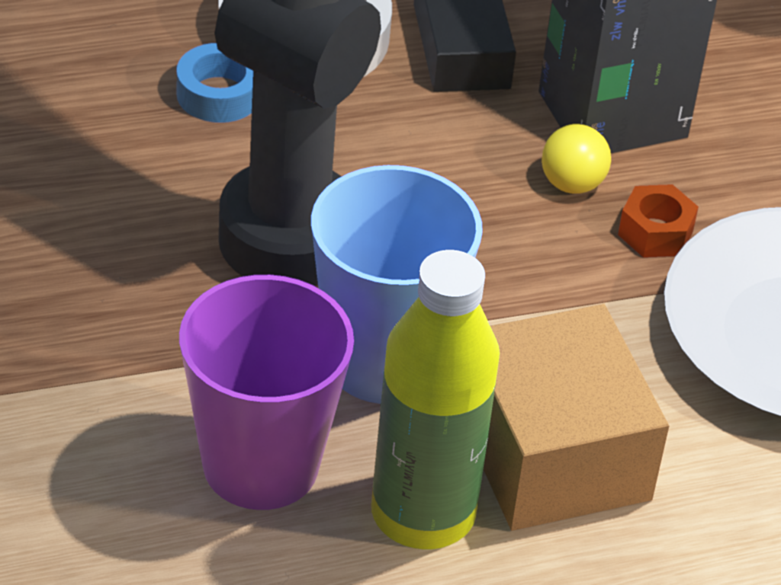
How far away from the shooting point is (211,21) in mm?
1495

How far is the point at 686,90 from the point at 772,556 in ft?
1.037

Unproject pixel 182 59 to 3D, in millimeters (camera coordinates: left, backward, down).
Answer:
(124, -1439, -139)

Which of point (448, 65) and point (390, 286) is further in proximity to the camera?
point (448, 65)

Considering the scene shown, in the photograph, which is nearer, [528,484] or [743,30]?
[528,484]

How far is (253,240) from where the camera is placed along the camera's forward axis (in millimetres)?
1315

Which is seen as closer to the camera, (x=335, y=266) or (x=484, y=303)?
(x=335, y=266)

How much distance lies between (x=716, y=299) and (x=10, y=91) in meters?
0.436

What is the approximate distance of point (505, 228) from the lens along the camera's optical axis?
138.4cm

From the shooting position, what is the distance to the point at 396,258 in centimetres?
129.4

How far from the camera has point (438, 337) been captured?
1.122 meters

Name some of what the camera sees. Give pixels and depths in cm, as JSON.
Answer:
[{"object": "box", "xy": [466, 44], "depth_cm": 144.8}, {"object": "bottle", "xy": [435, 407], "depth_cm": 114.1}]

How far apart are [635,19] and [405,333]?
12.34 inches

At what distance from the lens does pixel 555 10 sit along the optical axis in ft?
4.643

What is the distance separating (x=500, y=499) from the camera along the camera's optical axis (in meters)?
1.236

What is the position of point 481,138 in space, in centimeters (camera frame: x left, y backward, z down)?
(-5.4, -143.6, -9.2)

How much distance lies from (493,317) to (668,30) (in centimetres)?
19.7

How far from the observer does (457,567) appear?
121.0 centimetres
